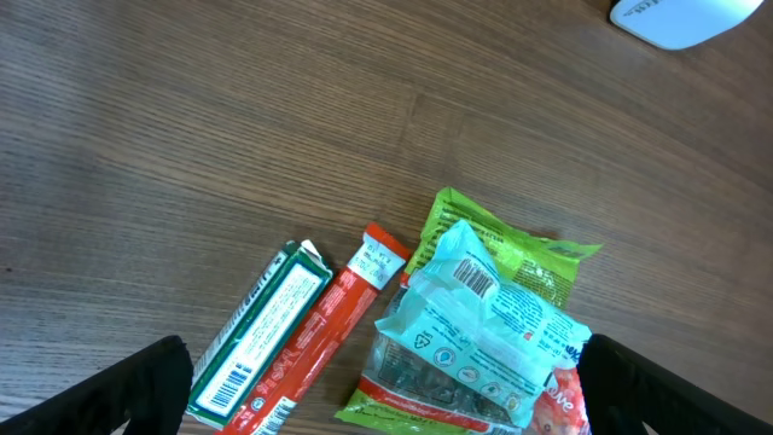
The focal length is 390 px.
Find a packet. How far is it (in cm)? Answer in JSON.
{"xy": [379, 259], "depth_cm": 24.1}
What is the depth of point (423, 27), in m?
0.26
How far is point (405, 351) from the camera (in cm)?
24.3
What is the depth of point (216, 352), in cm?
19.9
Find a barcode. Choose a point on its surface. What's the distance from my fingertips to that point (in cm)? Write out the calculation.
Where the fingertips would meet: at (383, 357), depth ~ 9.5 cm
Barcode: at (474, 277), depth ~ 22.6 cm
Ahead = object depth - fingertip depth = 22.6 - 9.5 = 13.1 cm
Right of the fingertips ~ 5.1 cm
Down from the fingertips ~ 0.0 cm
Distance = sqrt(ahead**2 + right**2 + down**2) = sqrt(13.1**2 + 5.1**2 + 0.0**2) = 14.1 cm
